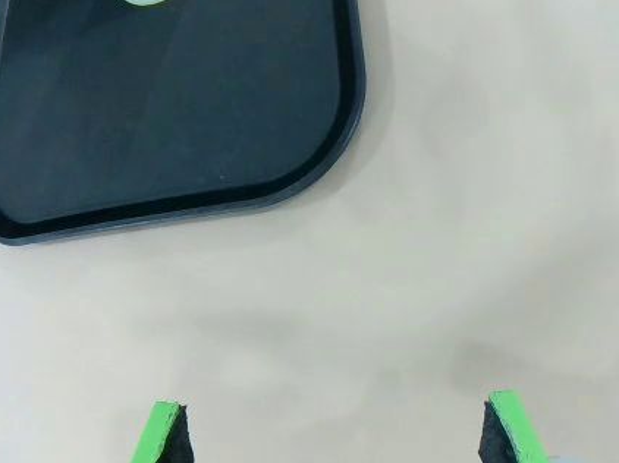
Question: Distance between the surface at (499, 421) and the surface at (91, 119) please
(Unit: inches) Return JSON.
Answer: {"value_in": 10.7}

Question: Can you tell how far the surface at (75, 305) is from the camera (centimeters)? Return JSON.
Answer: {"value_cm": 28.5}

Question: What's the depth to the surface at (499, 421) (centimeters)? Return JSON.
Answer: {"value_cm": 11.0}

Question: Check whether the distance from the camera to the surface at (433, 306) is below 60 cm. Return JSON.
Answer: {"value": true}

